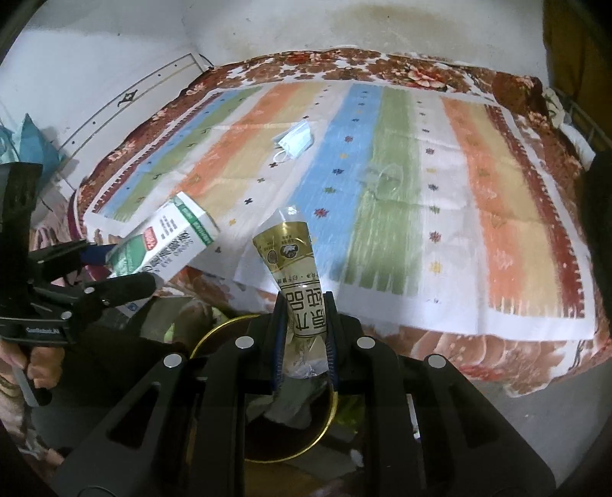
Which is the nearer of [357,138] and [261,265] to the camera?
[261,265]

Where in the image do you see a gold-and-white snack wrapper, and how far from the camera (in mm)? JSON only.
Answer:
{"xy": [294, 260], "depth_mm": 100}

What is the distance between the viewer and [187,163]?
0.568 m

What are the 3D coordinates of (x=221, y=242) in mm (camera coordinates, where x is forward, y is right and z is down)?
(379, -137, 0)

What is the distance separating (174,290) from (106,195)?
1.371ft

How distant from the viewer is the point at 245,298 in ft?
1.146

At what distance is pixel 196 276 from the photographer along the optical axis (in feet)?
1.217

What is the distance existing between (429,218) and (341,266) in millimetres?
176

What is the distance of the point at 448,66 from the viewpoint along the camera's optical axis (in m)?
0.691

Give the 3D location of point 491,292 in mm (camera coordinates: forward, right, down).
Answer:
(254, 273, 73)

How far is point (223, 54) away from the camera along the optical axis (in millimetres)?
1084

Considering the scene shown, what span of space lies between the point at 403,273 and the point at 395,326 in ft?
0.242

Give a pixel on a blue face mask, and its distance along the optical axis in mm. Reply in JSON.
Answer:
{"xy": [294, 142], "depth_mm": 477}

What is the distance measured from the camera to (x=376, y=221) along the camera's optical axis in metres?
0.357

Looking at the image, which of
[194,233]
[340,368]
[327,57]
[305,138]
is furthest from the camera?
[327,57]

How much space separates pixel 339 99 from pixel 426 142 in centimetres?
34.0

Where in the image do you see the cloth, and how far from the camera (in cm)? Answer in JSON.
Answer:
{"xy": [476, 218], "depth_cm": 33.1}

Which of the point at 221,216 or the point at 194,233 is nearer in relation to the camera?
the point at 194,233

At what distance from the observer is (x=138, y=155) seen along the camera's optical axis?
694 mm

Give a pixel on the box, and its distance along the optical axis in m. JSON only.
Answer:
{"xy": [168, 245], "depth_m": 0.138}

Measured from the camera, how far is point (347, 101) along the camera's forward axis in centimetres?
63.7
